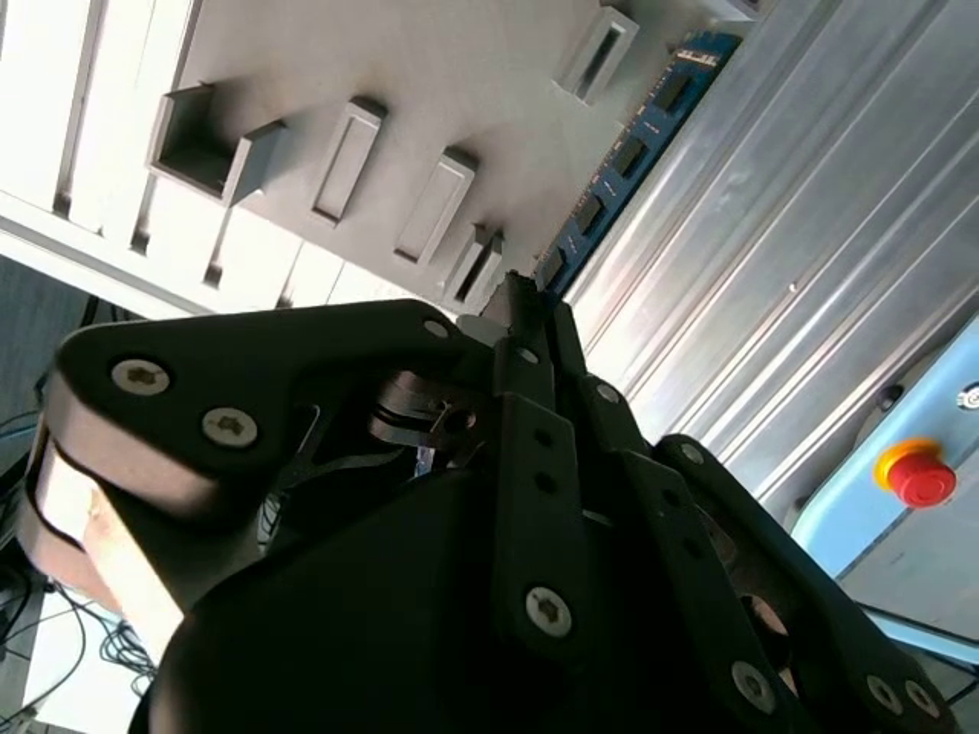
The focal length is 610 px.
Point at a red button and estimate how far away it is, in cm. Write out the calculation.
Pixel: (920, 477)
Edges: (901, 459), (943, 501)
Apparent span = √((943 − 901)² + (501 − 459)²) = 59 px
Real span ≈ 3.0 cm
Depth = focal length × real span ÷ apparent span = 610 × 3.0 ÷ 59 = 31.0 cm
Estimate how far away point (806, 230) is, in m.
0.305
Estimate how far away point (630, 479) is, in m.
0.097
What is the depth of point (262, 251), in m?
0.316
